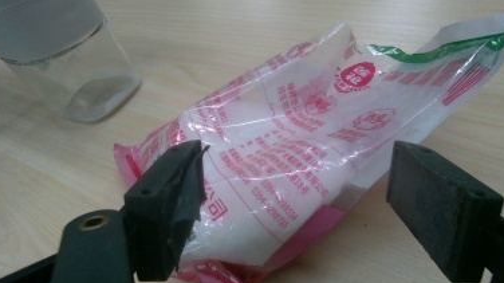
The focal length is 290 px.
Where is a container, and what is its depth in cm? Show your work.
Location: (58, 43)
Edge pixels: (10, 69), (102, 14)
Size in pixels = √((102 − 10)² + (69 − 14)²) = 107 px
Real size ≈ 8.2 cm
Distance from the camera = focal length × real size ÷ size in pixels = 290 × 8.2 ÷ 107 = 22.2 cm
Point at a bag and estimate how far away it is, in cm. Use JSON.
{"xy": [307, 124], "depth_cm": 15.4}
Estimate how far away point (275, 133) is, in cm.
14.8
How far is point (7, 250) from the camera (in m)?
0.187
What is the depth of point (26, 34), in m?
0.205
